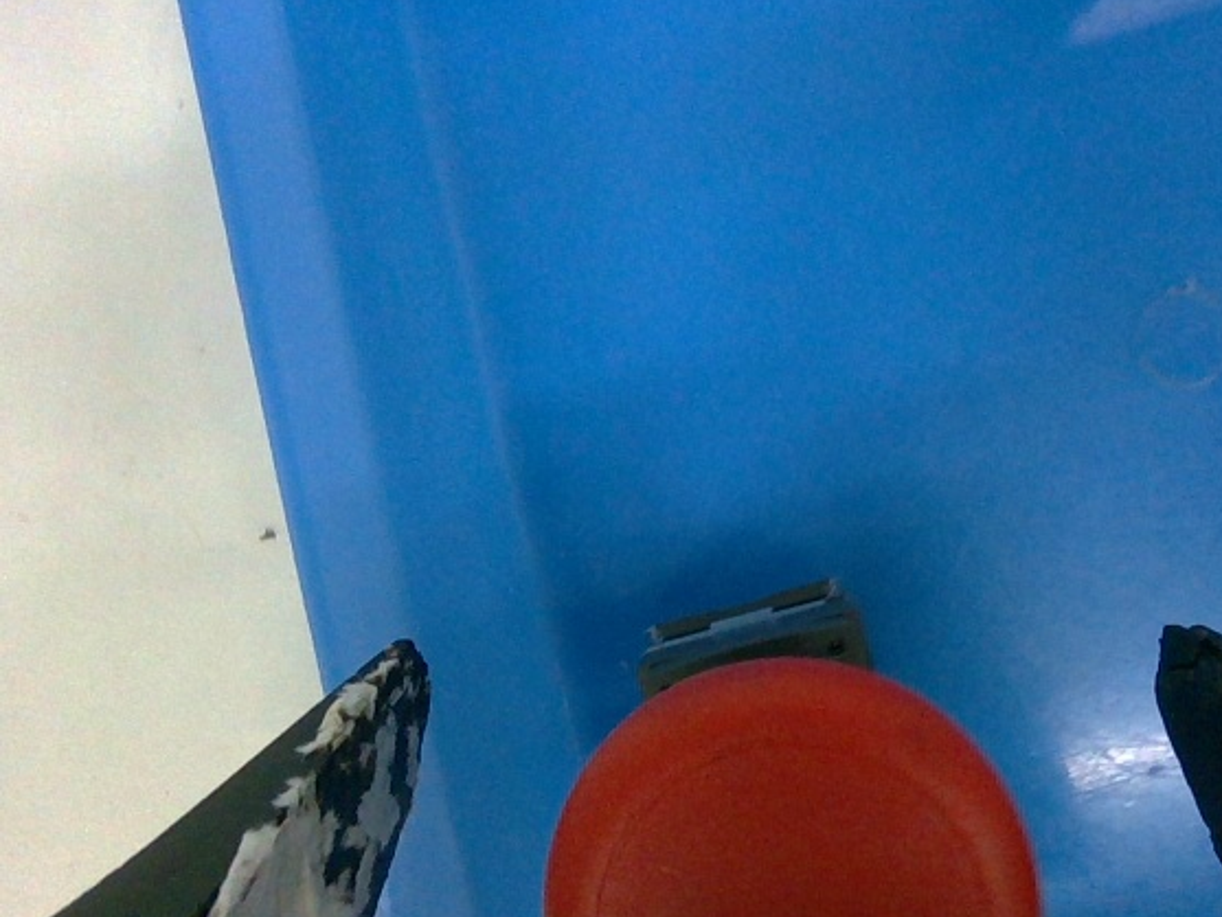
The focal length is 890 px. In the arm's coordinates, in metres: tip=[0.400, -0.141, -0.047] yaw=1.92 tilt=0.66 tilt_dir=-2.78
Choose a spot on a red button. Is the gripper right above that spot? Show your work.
Red button: pixel (795, 823)
Going straight down, the gripper lands at: (801, 669)
Error right in the picture ≈ -0.003 m
Error up in the picture ≈ -0.009 m
Picture right, in the arm's axes = (cos(yaw), sin(yaw)) = (cos(1.92), sin(1.92)) = (-0.342, 0.940)
Picture up, in the arm's axes = (-sin(yaw), cos(yaw)) = (-0.940, -0.342)
Move = error right × picture right + error up × picture up = -0.003 × (-0.342, 0.940) + (-0.009) × (-0.940, -0.342) = (0.009, 0.000) m
New position = tip + move = (0.400, -0.141) + (0.009, 0.000) = (0.409, -0.141) m
Distance to move = √(0.009² + 0.000²) = 0.009 m
Lined up (within 0.02 m)? 0.009 < 0.02, so yes
